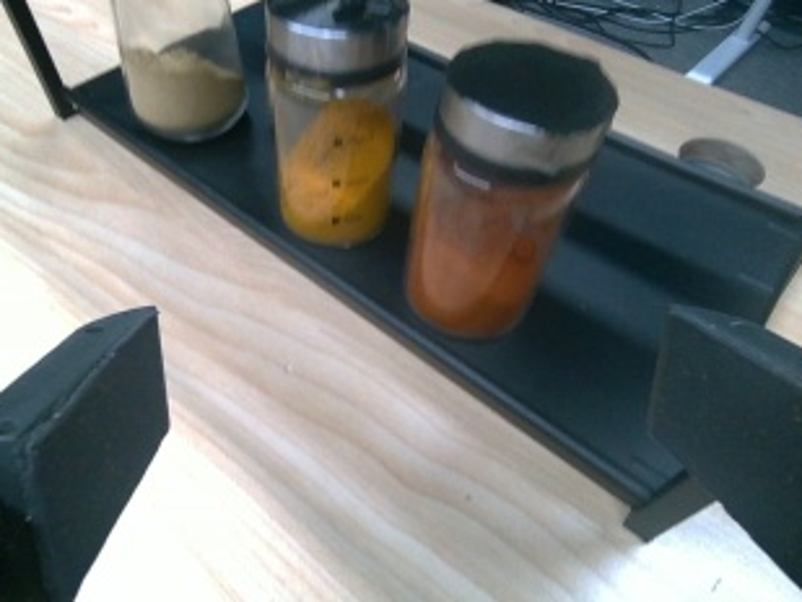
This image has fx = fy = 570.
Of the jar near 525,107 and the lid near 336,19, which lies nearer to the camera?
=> the jar
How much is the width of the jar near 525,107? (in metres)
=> 0.049 m
